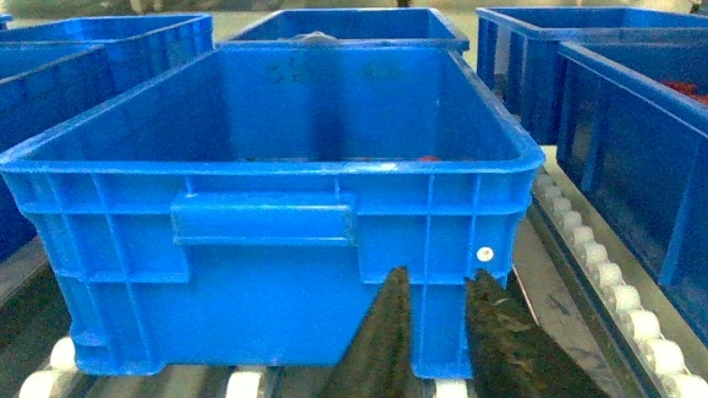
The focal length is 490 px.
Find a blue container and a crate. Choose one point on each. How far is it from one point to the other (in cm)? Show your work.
Blue container: pixel (29, 88), depth: about 50.4 cm
Crate: pixel (228, 217), depth: about 26.4 cm
Gap across the image: about 30.7 cm
Depth gap = 50.4 - 26.4 = 24.0 cm
Straight-line distance = sqrt(gap across the image^2 + depth gap^2) = sqrt(30.7^2 + 24.0^2) = 39.0 cm
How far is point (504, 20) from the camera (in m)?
0.81
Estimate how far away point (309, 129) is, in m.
0.68
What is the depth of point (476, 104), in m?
0.43
